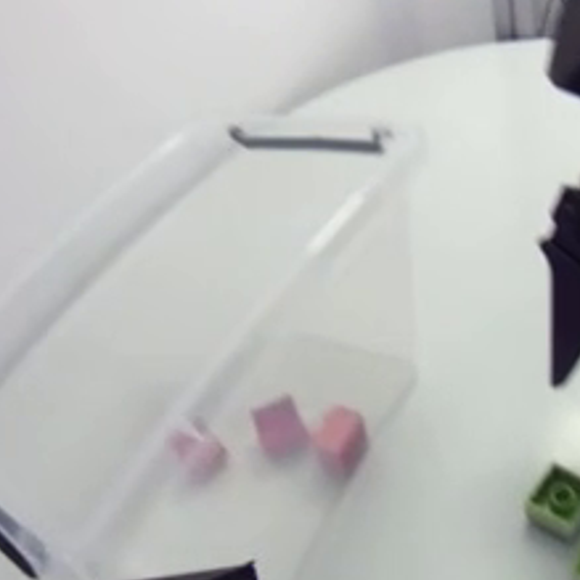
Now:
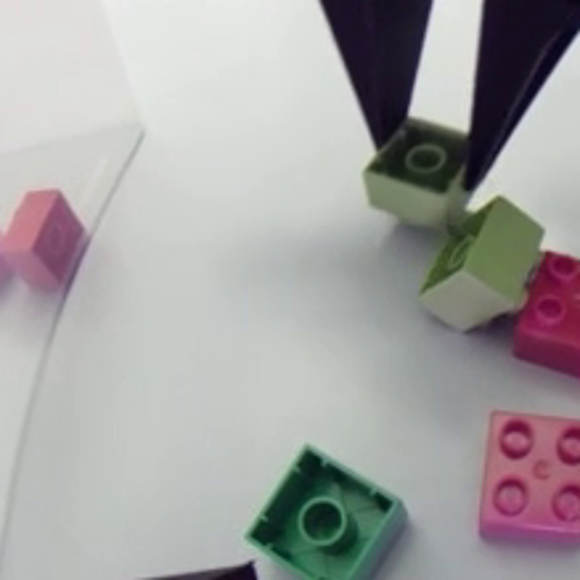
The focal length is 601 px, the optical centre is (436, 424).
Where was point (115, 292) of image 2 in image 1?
[384, 497]
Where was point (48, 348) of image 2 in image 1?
[328, 516]
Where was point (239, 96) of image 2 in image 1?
[490, 373]
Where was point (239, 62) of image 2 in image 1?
[493, 338]
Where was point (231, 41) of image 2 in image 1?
[488, 313]
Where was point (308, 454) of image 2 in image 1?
out of view
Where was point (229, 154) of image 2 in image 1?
[477, 422]
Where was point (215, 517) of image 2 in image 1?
out of view
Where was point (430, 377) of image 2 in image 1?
out of view
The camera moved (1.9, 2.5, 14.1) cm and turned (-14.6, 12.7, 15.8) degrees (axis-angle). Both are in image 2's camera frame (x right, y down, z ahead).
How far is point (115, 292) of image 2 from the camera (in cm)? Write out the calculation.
In image 1: (384, 497)
Lens distortion: too large to triangulate
Depth by eye ≈ 21.5 cm
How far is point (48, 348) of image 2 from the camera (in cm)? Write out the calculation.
In image 1: (328, 516)
Lens distortion: too large to triangulate
Depth by eye ≈ 20.8 cm
